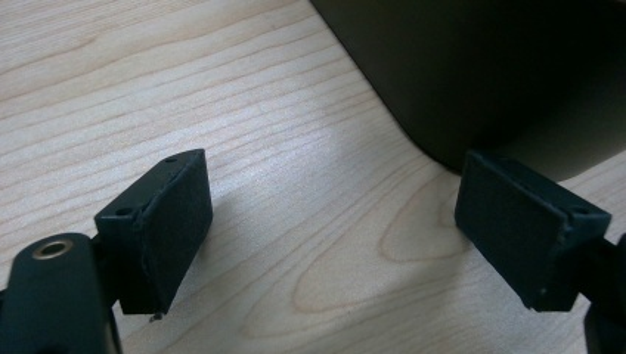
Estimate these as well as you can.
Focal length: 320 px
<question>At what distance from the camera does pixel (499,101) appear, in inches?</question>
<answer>3.0 inches</answer>
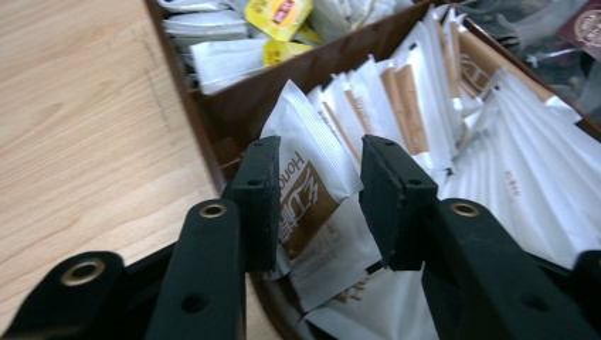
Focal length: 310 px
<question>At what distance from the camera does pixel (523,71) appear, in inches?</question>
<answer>4.7 inches</answer>
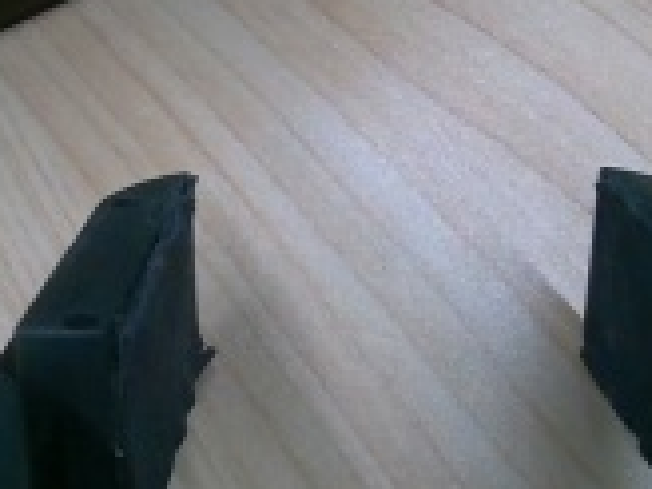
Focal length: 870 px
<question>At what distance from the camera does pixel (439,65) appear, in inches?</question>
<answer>5.1 inches</answer>
